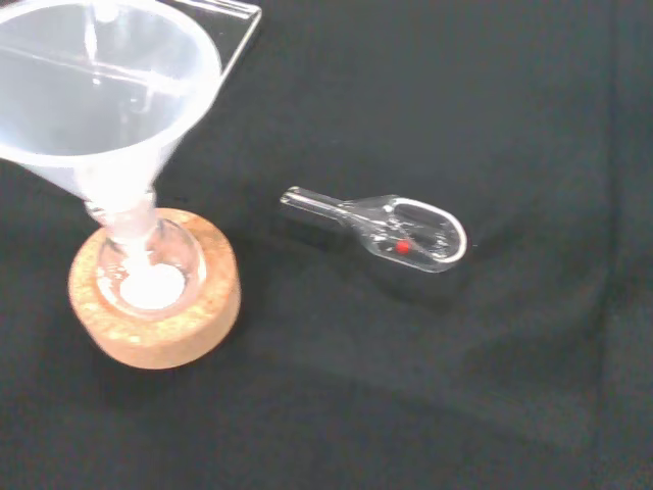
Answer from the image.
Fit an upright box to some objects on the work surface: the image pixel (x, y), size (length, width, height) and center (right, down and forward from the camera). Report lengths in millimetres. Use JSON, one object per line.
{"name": "clear glass scoop", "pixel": [424, 237], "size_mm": [106, 30, 26], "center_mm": [26, -12, 353]}

